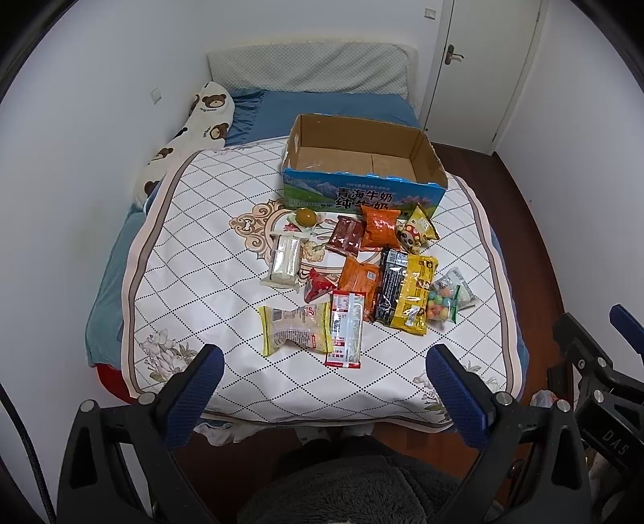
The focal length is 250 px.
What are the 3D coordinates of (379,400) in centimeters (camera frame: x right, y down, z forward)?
(8.5, 19.4, 33.3)

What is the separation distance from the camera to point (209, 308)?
38.1cm

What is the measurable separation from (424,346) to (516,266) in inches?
58.39

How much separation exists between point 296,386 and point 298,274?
7.40 inches

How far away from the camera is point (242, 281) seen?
1.358ft

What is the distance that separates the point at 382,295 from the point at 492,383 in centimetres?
26.8

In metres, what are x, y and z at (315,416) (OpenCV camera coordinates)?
(-0.011, 0.221, 0.333)

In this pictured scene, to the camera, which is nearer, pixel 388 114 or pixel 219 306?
pixel 219 306

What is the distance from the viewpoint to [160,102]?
2.959ft

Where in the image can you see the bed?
(101, 290)

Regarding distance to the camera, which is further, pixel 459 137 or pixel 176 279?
pixel 459 137

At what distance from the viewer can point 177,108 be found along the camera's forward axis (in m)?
1.061

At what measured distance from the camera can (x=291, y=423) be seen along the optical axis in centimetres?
36.0

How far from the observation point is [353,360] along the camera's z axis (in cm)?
36.1

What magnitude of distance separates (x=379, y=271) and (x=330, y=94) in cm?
160.4

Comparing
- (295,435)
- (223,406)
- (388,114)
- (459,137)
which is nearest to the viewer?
(223,406)

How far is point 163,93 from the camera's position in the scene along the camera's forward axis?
0.895m

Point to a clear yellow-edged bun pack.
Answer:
(294, 328)

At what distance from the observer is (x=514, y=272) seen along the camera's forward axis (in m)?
1.283
